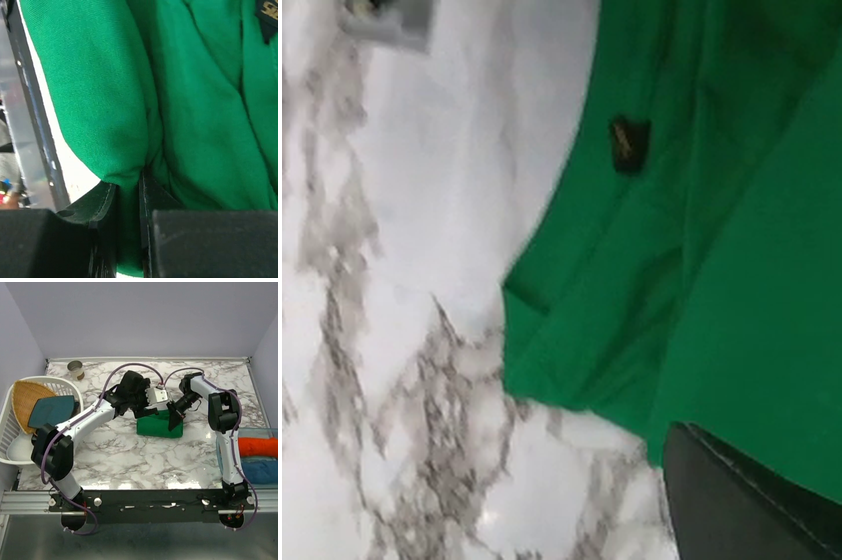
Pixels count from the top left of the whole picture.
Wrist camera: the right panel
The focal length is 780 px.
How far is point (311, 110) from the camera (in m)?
0.333
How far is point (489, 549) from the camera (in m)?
0.317
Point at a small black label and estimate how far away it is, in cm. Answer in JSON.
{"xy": [626, 146], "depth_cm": 26.3}
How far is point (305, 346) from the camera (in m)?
0.348
